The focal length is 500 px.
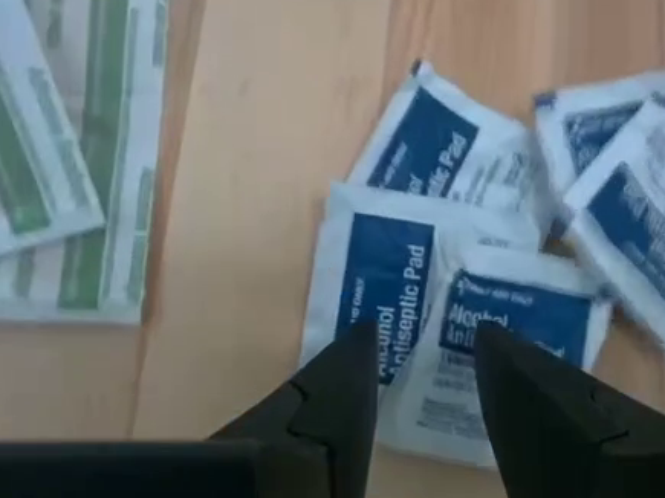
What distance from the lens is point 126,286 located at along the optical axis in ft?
0.354

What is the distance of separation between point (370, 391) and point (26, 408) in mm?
69

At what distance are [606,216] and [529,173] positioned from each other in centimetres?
2.2

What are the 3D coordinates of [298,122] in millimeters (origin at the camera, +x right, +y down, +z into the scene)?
(-7, -29, 117)

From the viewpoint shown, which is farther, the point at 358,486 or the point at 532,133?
the point at 532,133

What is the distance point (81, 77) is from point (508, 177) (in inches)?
3.89

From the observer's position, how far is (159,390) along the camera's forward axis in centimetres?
10.6

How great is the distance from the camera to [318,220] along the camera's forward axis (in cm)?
11.4

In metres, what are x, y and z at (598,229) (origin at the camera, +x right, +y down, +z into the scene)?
(0.066, -0.005, 0.116)

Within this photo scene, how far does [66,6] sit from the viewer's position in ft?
0.372

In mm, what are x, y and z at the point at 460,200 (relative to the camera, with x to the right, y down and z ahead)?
(31, -11, 115)

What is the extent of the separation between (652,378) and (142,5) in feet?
0.490

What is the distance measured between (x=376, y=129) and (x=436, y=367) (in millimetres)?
57

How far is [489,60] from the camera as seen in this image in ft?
0.407

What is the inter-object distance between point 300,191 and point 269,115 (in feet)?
0.063

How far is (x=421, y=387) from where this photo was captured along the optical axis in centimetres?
10.9

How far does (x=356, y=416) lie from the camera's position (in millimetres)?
74

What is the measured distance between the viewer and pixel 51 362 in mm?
105

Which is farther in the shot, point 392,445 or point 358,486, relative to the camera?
point 392,445

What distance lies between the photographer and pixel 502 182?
0.384 feet

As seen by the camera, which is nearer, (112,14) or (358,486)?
(358,486)
